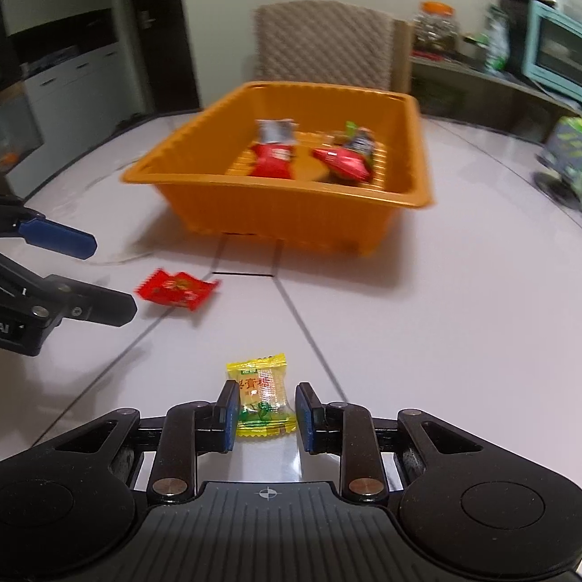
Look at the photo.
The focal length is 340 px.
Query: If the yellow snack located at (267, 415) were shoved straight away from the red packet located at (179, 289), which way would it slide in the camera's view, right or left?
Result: right
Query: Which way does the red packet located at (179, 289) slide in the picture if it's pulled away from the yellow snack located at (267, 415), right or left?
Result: left
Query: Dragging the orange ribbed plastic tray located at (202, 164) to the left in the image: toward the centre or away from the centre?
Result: away from the centre
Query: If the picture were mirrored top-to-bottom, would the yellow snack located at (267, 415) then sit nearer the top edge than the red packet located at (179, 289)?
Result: yes
